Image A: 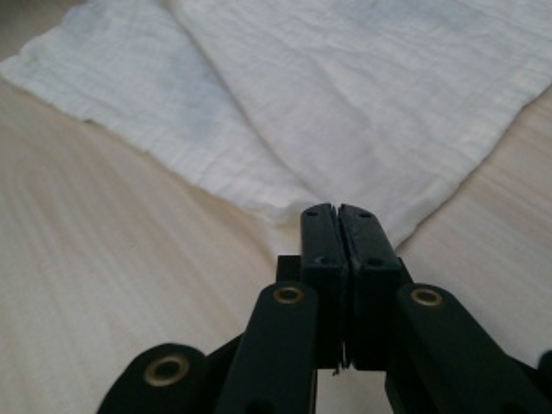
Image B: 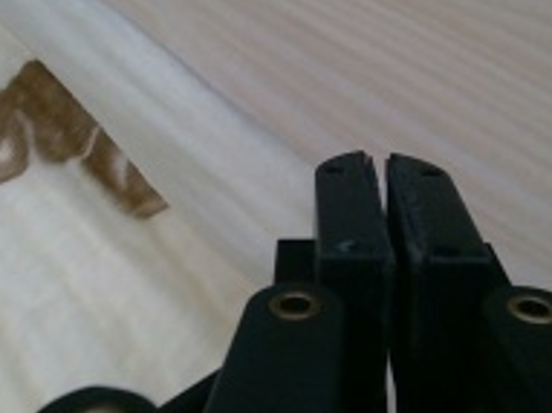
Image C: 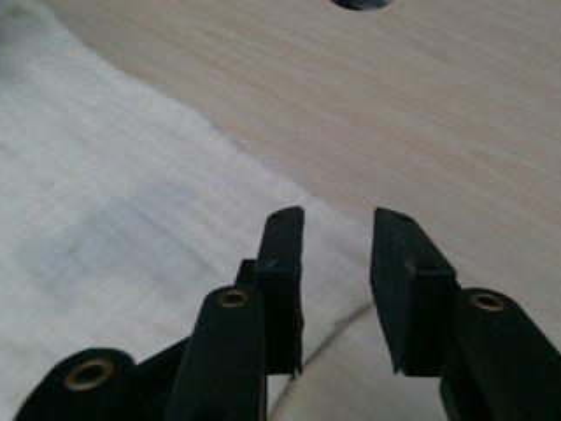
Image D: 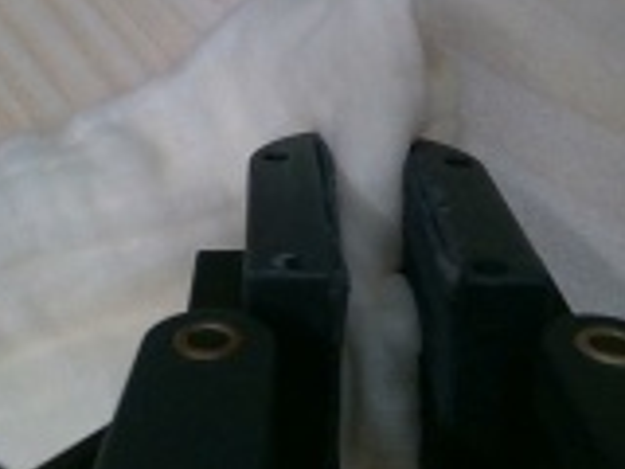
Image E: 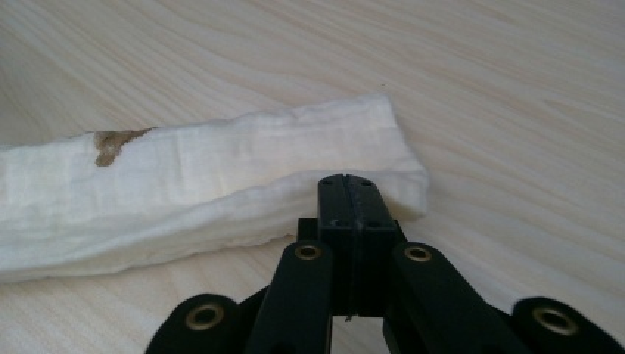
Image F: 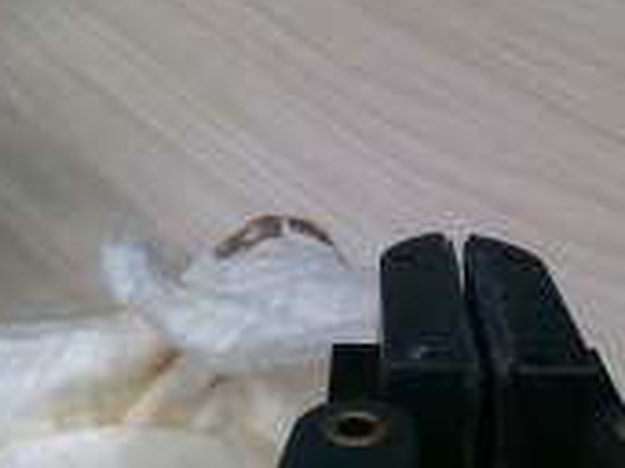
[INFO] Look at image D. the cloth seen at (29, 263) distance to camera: 9.2 cm
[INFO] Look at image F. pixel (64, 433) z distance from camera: 17.6 cm
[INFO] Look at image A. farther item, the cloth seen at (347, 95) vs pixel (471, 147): The cloth seen at (347, 95)
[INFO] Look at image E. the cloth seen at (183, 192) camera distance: 10.6 cm
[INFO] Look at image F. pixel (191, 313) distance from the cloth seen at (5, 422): 4.9 cm
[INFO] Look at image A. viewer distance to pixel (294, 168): 17.5 cm
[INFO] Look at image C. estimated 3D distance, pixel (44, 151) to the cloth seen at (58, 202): 3.5 cm
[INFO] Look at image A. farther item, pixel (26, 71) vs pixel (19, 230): Pixel (26, 71)
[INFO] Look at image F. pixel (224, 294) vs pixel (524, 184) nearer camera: Pixel (224, 294)
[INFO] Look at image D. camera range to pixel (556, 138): 12.0 cm
